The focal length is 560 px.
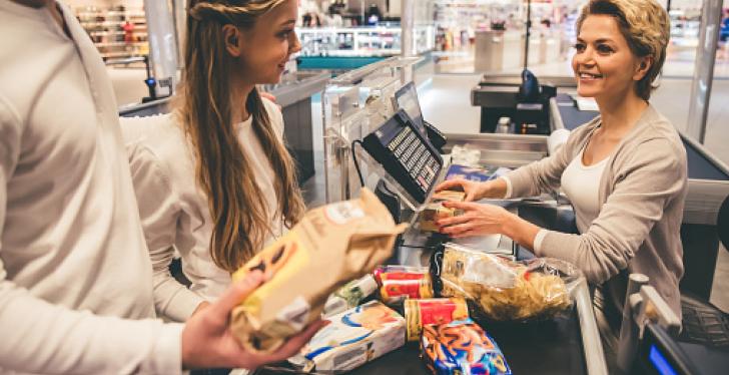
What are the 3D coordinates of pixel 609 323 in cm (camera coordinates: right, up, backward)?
(75, -42, -171)

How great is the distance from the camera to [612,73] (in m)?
1.79

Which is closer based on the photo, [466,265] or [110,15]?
[466,265]

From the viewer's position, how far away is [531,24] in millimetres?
13266

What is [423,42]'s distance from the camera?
472 inches

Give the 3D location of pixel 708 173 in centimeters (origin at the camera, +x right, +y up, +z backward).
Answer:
(159, 6, -256)

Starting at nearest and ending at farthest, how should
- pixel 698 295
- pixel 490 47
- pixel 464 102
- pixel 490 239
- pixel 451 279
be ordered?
1. pixel 451 279
2. pixel 490 239
3. pixel 698 295
4. pixel 464 102
5. pixel 490 47

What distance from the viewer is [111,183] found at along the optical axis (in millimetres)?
828

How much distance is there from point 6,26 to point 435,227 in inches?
50.0

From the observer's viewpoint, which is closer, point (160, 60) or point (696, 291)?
point (696, 291)

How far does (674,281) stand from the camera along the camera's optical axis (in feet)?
5.81

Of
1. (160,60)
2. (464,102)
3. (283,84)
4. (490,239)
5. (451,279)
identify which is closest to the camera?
(451,279)

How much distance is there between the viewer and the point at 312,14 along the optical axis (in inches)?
502

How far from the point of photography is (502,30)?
13.0 meters

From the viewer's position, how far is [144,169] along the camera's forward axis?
1211 mm

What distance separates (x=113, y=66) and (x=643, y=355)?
1903cm

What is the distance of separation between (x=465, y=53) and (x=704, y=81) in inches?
298

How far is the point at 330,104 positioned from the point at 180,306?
0.64 metres

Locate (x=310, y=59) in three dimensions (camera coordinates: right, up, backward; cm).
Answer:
(-114, 272, -1183)

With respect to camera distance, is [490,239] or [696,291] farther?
[696,291]

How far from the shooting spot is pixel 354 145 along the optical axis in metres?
1.58

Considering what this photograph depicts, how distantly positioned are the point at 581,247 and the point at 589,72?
0.64 m

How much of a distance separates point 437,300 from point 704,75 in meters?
7.20
